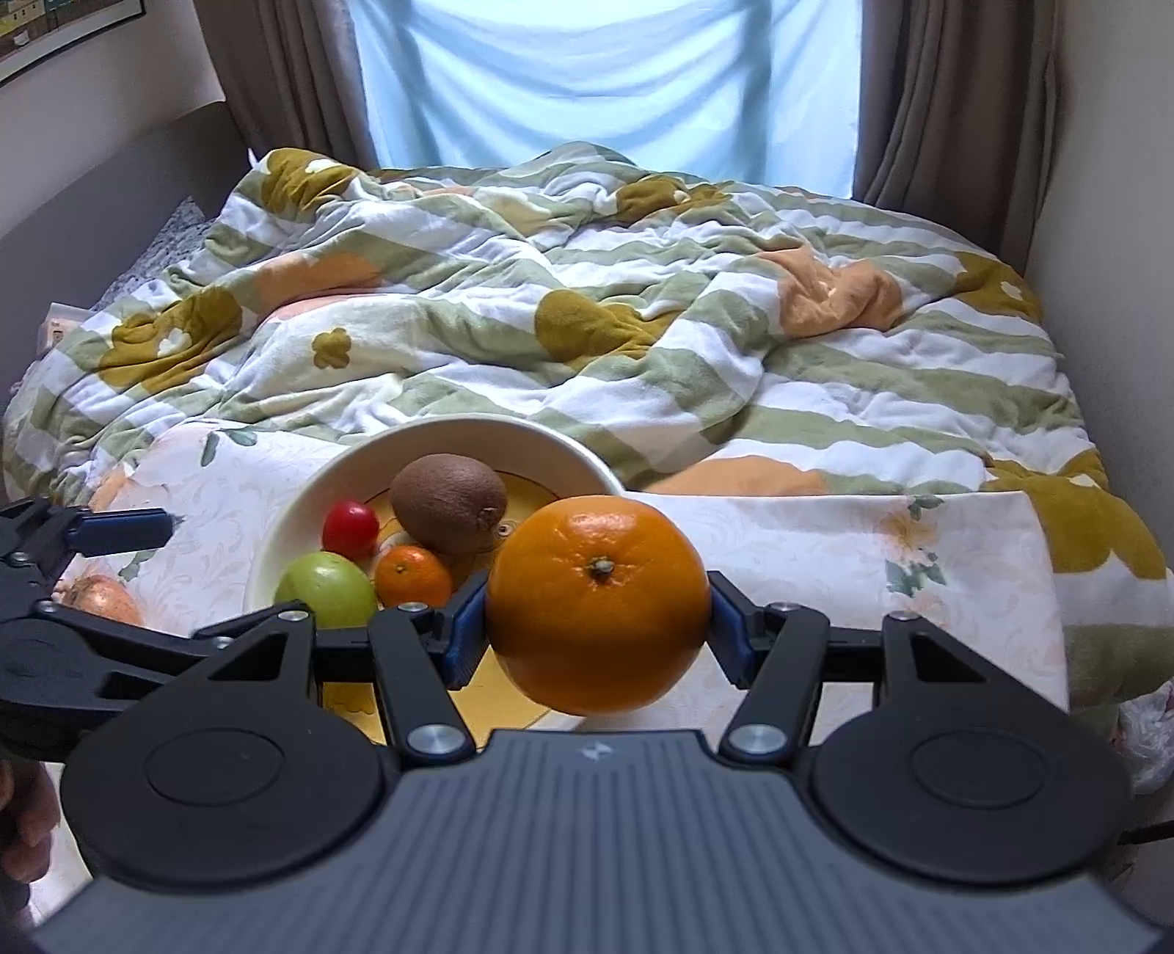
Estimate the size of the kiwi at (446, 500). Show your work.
Physical size ~ 4.7 cm
Edge pixels: (428, 548), (463, 456)
Apparent size = sqrt((463 - 428)**2 + (548 - 456)**2) = 98 px
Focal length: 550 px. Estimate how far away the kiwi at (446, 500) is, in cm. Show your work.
Distance = focal length * physical size / apparent size = 550 * 4.7 / 98 = 26.4 cm
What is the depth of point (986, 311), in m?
0.66
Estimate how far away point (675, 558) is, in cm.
11.5
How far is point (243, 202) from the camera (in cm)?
86.6
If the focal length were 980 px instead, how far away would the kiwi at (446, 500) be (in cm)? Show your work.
Distance = focal length * physical size / apparent size = 980 * 4.7 / 98 = 47.0 cm
